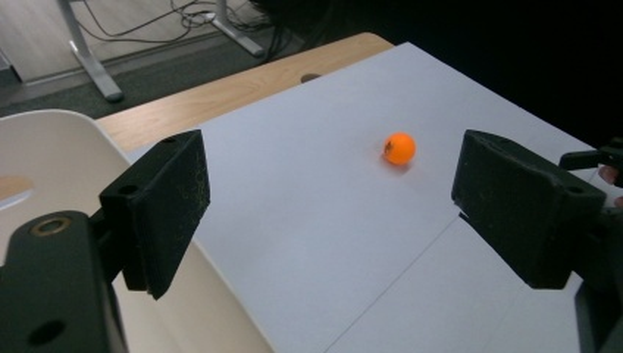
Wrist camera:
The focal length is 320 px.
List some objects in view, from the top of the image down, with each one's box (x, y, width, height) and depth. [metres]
1. white plastic bin: [0, 110, 272, 243]; 0.210 m
2. orange ball: [383, 132, 34, 33]; 0.393 m

